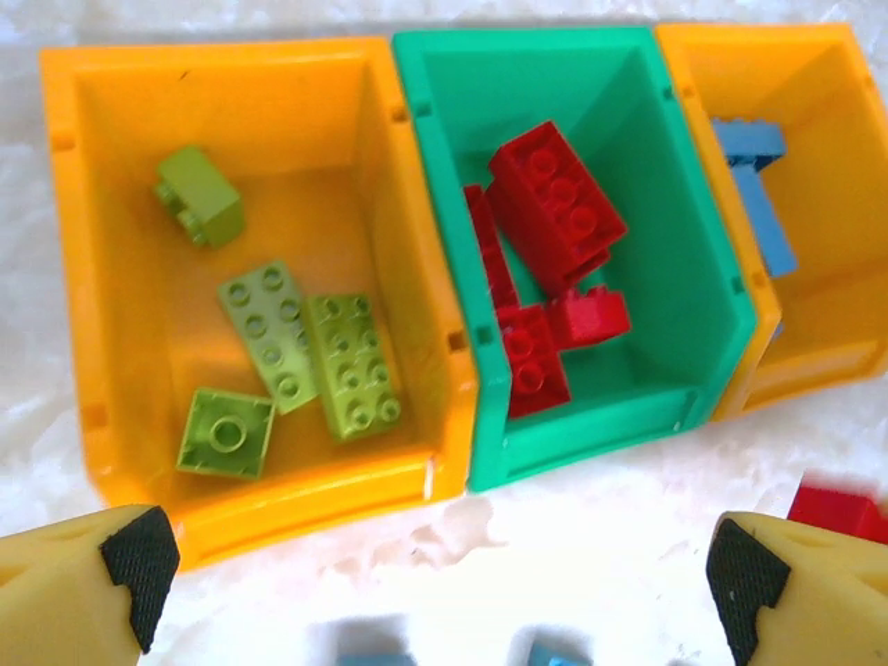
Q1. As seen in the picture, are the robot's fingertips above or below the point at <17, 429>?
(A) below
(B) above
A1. (A)

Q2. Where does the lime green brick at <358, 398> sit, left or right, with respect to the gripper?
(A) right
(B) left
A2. (B)

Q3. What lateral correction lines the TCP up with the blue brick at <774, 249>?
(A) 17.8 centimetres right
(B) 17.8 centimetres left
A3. (A)

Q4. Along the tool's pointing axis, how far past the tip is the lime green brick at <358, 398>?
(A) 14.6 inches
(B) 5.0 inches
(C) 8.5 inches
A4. (B)

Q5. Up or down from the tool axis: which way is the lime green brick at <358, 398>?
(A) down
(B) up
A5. (A)

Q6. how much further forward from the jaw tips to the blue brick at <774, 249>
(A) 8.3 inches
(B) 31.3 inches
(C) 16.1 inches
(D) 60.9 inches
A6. (A)

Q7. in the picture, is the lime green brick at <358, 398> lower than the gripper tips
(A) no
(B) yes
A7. (A)

